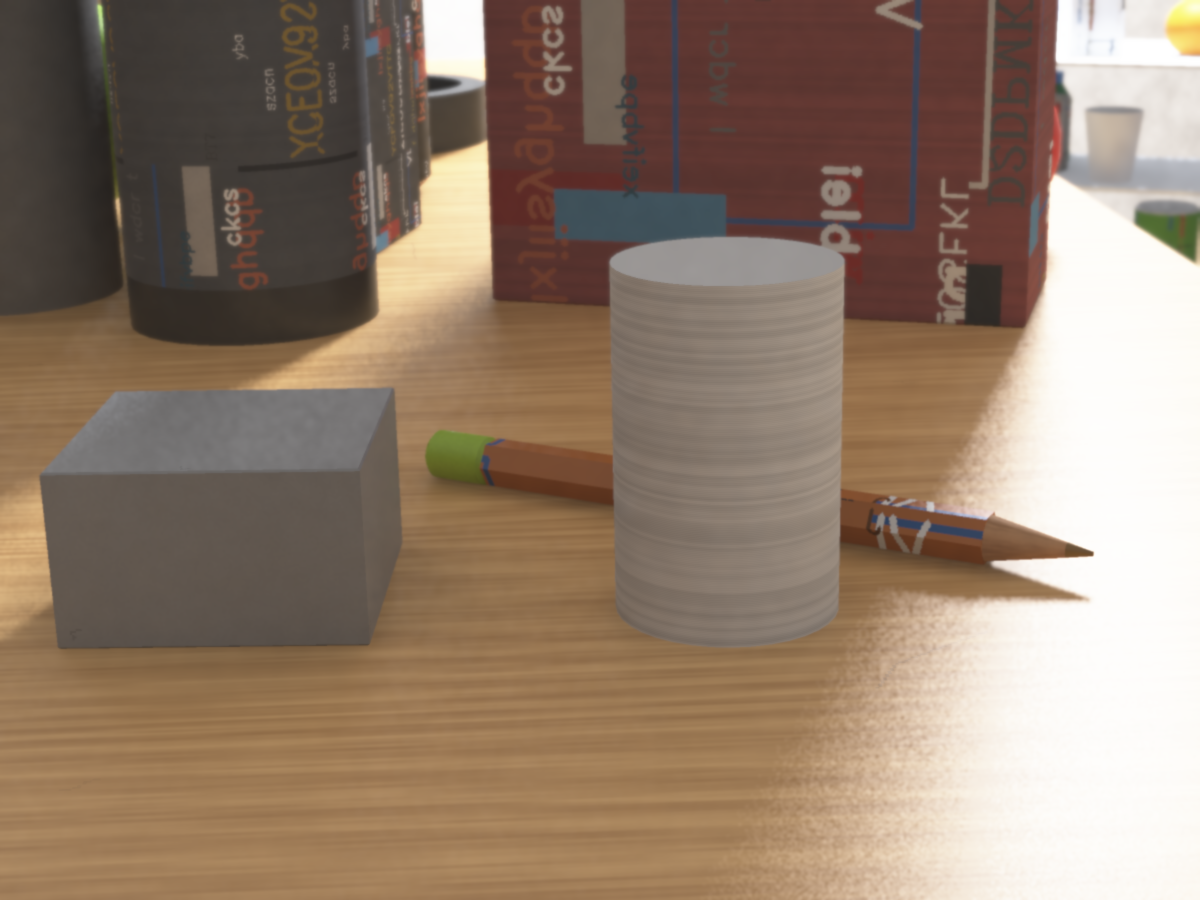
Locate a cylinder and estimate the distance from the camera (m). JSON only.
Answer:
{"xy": [727, 438], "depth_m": 0.320}

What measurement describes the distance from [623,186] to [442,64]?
616 mm

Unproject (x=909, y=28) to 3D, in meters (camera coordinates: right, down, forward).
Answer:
(0.080, -0.109, 0.517)

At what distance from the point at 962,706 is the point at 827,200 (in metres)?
0.25

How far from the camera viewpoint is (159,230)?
526mm

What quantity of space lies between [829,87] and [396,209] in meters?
0.18

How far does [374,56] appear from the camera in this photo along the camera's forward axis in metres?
0.63

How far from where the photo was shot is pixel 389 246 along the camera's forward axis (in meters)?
0.65

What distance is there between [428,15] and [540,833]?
3.91 m

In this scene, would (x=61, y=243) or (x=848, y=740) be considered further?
(x=61, y=243)

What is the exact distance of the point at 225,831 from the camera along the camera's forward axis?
0.898 ft

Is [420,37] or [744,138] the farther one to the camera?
[420,37]

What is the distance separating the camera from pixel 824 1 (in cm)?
52.2

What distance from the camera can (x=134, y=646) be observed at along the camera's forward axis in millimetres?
335

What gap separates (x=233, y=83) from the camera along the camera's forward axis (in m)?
0.51

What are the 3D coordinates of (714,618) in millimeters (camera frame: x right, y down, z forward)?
(19, 28, 330)

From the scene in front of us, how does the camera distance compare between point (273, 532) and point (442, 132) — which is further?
point (442, 132)

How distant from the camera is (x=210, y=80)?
0.51 metres
